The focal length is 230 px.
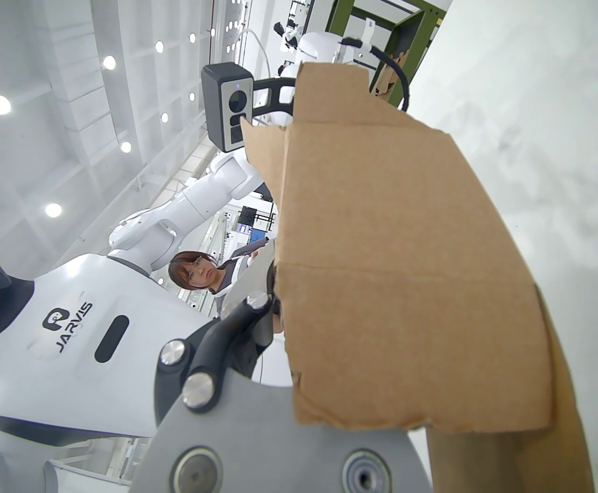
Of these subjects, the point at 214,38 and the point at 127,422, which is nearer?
the point at 127,422

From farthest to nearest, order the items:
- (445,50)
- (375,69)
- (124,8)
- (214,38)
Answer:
1. (214,38)
2. (124,8)
3. (375,69)
4. (445,50)

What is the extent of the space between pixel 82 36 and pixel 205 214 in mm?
5265

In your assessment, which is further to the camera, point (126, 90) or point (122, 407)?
point (126, 90)

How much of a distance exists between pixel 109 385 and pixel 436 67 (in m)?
0.747

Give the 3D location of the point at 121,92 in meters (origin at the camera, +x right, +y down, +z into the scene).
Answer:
(-3.280, -2.819, 4.060)

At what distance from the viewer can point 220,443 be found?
48 millimetres

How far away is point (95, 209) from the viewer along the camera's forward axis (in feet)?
14.020

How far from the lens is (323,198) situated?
0.227 feet

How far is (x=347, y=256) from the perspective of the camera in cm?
6.0

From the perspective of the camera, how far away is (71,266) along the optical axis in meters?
0.371

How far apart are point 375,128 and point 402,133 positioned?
10 mm

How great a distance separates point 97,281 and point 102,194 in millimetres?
5378

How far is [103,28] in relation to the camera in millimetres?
3377

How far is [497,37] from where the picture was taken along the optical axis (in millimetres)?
260

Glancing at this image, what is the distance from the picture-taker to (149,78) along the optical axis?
452.4 centimetres

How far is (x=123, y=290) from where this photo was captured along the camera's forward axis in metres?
0.359

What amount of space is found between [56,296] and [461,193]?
1.577ft

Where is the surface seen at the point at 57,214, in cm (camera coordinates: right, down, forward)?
(-408.7, -41.4, 365.0)

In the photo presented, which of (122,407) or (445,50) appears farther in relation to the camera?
(445,50)

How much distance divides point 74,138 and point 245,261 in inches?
193.32

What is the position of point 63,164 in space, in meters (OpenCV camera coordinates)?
(-4.069, -1.321, 3.722)

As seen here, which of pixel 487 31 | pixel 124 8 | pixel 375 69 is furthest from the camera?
pixel 124 8
